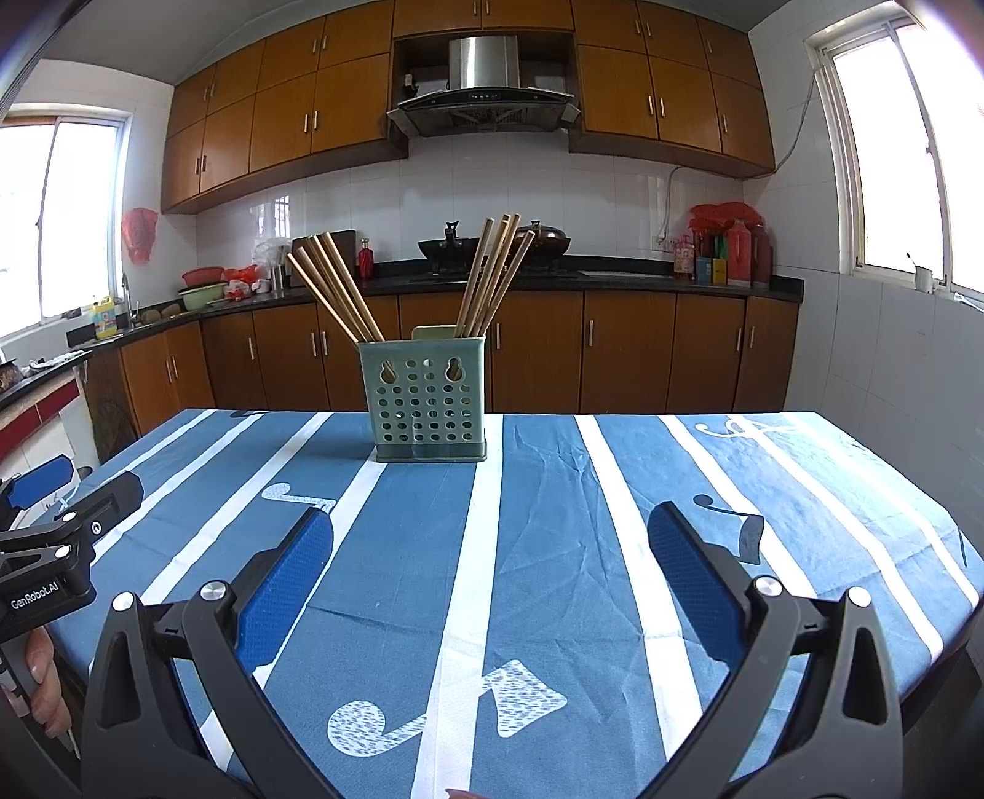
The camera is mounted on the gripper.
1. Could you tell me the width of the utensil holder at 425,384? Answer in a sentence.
The physical width of the utensil holder at 425,384 comes out to 13 cm.
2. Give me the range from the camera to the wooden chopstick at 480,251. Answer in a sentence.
The wooden chopstick at 480,251 has a depth from the camera of 31 cm.
